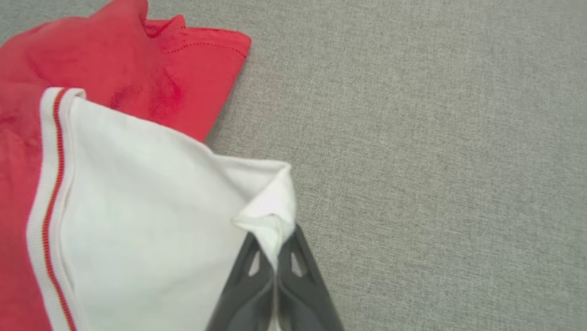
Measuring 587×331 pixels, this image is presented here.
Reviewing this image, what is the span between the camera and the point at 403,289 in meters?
0.190

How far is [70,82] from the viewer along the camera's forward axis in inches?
6.91

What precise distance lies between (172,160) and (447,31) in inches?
9.50

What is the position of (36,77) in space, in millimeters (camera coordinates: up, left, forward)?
(45, 130, 174)

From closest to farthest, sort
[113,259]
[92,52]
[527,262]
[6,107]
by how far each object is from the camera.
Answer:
1. [113,259]
2. [6,107]
3. [92,52]
4. [527,262]

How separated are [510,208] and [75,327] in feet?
0.770

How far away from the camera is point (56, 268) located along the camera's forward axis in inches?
5.32

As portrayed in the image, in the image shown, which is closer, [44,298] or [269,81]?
[44,298]

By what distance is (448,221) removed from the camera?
21.0cm

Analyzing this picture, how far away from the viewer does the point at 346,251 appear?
7.69 inches

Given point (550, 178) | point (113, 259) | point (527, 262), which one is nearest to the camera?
point (113, 259)

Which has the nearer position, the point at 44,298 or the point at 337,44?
the point at 44,298

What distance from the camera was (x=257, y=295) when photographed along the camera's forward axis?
0.075m

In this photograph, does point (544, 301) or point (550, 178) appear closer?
point (544, 301)

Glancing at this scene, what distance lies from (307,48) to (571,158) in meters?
0.185

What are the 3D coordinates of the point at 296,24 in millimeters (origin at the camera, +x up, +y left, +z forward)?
(101, -2, 270)

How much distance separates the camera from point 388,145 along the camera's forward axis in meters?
0.228

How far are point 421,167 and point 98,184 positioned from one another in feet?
0.579

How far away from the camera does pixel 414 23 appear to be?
28.4 centimetres

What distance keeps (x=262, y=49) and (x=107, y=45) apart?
10.4 cm

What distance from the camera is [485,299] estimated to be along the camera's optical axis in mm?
194

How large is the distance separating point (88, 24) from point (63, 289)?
13.8 cm

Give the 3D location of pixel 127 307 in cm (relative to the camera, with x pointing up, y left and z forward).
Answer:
(-5.4, 6.3, 13.0)
